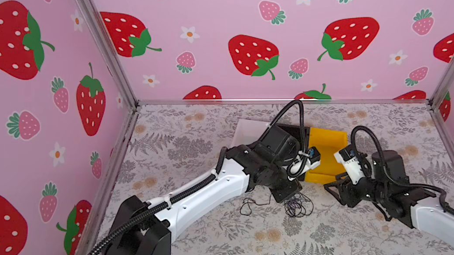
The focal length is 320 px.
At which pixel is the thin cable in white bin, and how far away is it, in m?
(245, 209), 0.953 m
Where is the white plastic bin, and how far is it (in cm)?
(249, 129), 108.4 cm
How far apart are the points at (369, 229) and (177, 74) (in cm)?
83.7
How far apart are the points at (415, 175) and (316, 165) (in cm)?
45.6
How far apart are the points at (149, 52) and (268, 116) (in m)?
0.475
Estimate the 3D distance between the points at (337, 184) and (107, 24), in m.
0.856
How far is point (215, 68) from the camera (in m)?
1.157
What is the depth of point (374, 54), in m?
1.108
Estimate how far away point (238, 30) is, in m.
1.045
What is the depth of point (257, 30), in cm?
104.1
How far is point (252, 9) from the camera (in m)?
0.996
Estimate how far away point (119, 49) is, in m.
1.087
